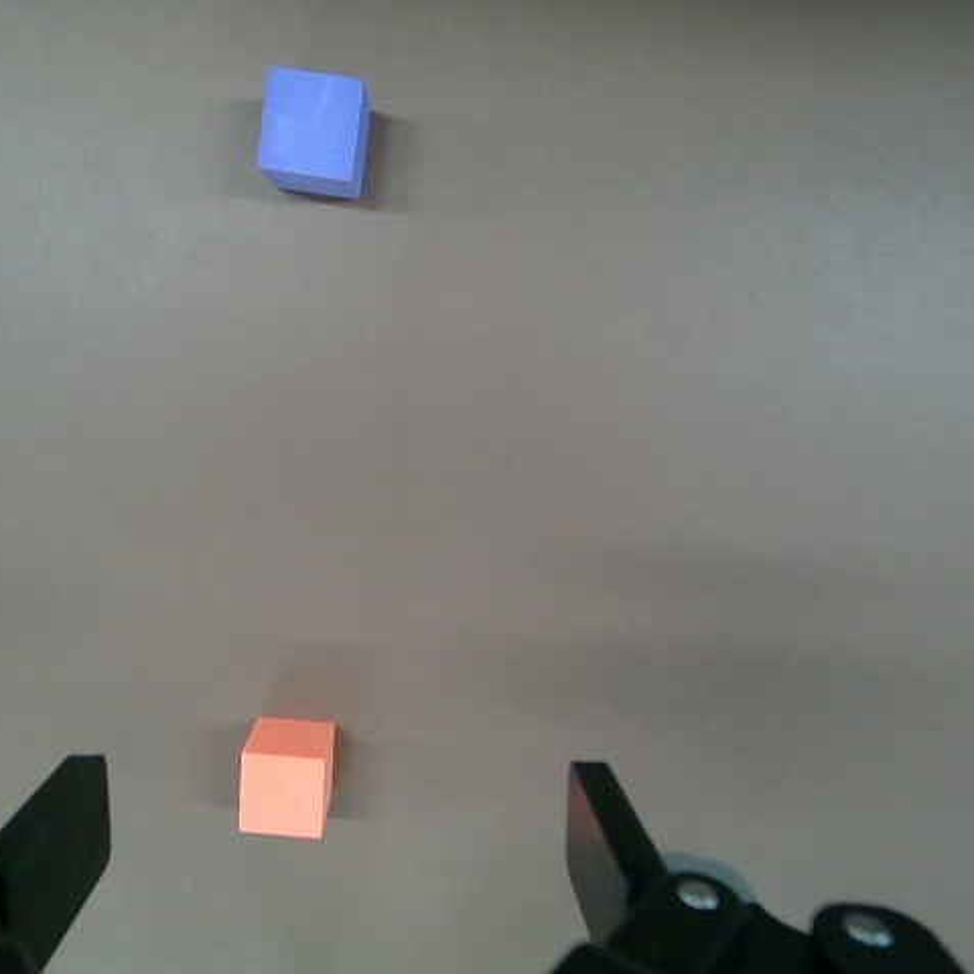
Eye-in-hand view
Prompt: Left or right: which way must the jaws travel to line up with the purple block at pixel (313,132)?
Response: Left

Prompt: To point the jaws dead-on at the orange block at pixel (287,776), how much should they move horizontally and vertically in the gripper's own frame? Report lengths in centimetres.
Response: Left by 6.4 centimetres, down by 18.8 centimetres

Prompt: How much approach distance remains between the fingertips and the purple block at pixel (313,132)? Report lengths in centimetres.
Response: 34.9 centimetres

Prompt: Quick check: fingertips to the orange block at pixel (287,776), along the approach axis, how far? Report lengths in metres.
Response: 0.374 metres

